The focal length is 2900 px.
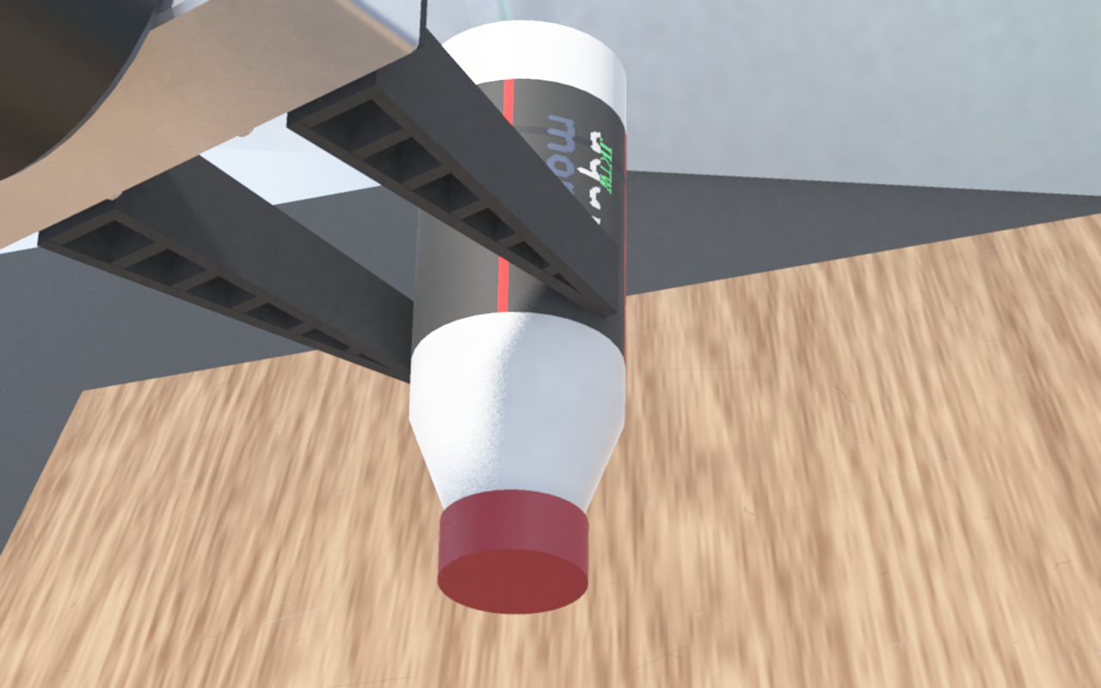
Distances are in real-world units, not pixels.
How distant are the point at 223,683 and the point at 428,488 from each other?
0.543 ft

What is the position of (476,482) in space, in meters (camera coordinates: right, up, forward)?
(-0.015, -0.027, 0.572)

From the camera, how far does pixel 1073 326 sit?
119.9 centimetres

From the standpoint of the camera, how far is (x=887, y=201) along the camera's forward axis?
4.217 meters

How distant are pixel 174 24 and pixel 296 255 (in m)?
0.104

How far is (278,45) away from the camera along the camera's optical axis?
1.627ft

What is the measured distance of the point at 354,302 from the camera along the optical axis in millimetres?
599

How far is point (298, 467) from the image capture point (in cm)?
121.7

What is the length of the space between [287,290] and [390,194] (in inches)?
164.99

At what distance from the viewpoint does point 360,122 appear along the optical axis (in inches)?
21.02

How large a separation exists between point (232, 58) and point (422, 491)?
674 mm

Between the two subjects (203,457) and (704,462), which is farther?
(203,457)

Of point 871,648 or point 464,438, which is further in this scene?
point 871,648

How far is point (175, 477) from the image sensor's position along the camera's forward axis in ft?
4.048

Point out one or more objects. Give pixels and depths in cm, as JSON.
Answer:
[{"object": "bottle", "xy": [521, 341], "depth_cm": 57.6}]

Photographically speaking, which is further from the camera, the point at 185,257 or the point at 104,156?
the point at 185,257

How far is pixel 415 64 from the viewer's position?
1.733ft

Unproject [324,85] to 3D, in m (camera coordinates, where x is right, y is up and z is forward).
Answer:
(-0.039, 0.045, 0.506)
